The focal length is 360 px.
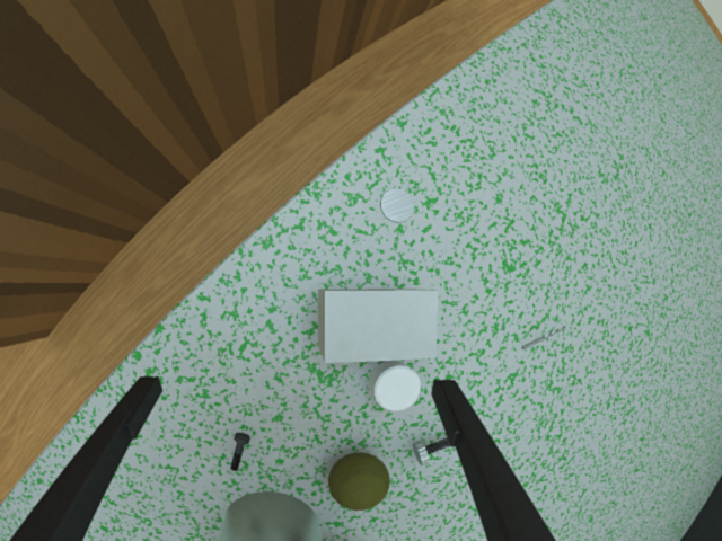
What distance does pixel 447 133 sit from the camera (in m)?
0.26

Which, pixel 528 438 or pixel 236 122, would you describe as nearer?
pixel 528 438

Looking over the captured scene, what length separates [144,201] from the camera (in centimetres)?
72.7

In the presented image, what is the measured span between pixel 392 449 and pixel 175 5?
0.56m

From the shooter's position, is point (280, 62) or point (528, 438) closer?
point (528, 438)

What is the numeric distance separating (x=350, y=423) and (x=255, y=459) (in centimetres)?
7.4

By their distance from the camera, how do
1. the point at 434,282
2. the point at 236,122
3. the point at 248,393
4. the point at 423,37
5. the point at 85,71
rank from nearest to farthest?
the point at 248,393
the point at 434,282
the point at 85,71
the point at 236,122
the point at 423,37

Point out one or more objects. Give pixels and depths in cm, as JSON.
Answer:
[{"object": "cylinder", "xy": [394, 386], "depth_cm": 22.7}, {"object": "block", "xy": [377, 324], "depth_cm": 19.6}, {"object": "coin", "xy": [397, 205], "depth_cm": 25.2}, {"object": "bolt", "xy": [239, 449], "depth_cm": 21.9}, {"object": "ball", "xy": [359, 481], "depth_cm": 20.3}]

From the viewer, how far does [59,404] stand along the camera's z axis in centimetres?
74.9

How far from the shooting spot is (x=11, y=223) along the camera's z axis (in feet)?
1.22

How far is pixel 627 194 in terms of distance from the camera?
30.4cm

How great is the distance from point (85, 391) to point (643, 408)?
3.975 feet

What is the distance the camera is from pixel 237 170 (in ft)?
2.88

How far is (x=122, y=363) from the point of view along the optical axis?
0.21 meters

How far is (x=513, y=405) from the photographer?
0.881 feet

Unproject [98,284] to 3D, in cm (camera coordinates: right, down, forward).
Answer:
(-70.5, 3.9, 79.5)

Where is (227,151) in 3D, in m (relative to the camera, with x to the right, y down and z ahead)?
(-0.350, -0.317, 0.875)

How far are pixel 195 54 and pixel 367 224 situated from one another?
0.46 m
